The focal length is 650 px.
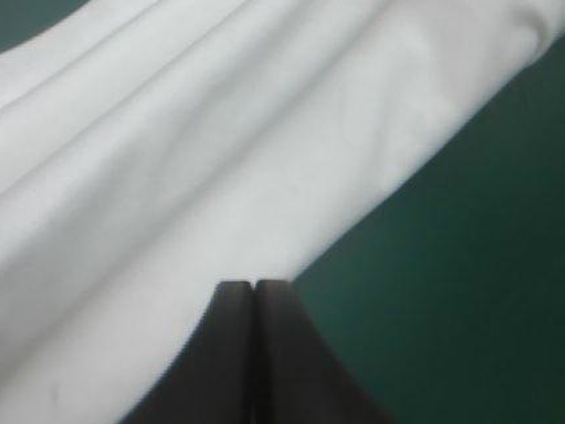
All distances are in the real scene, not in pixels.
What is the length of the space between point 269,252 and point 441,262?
8.1 cm

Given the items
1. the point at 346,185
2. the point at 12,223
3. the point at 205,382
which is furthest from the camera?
the point at 346,185

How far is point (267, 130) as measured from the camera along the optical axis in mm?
253

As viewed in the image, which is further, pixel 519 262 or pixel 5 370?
pixel 519 262

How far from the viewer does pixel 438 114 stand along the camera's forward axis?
286 mm

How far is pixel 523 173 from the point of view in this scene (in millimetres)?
306

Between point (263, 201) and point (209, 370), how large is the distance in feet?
0.534

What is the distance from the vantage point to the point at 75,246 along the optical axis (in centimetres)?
21.2

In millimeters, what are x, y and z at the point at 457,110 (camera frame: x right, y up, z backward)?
(77, 45, -290)

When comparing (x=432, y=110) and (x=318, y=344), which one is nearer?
(x=318, y=344)

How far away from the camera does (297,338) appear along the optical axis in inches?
3.76

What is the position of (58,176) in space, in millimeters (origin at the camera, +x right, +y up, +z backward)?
(-72, 11, -208)

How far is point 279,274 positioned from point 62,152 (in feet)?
0.294

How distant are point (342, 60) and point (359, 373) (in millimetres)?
126

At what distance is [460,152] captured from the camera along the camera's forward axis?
0.294 m

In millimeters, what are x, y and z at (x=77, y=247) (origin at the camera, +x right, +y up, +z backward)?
(-67, -12, -212)

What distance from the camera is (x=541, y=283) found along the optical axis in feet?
0.990

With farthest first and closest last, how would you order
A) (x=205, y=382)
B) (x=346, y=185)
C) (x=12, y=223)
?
1. (x=346, y=185)
2. (x=12, y=223)
3. (x=205, y=382)

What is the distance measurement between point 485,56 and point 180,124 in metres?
0.152

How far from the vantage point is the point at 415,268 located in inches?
10.91

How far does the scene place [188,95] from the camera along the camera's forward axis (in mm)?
231

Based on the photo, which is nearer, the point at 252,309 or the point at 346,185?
the point at 252,309

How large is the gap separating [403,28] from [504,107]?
6.3cm
